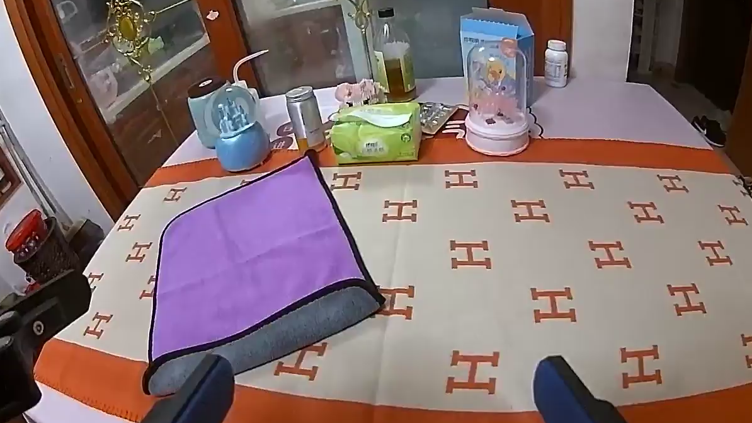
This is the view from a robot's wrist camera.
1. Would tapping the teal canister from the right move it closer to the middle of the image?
no
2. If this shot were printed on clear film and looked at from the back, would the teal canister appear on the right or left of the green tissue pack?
right
